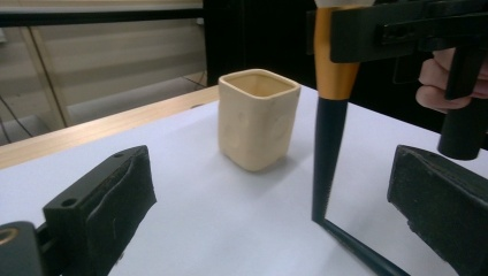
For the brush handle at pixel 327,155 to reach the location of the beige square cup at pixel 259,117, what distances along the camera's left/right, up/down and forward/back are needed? Left: 0.036 m, up: 0.034 m, forward: 0.120 m.
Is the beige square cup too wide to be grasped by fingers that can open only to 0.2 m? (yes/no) No.
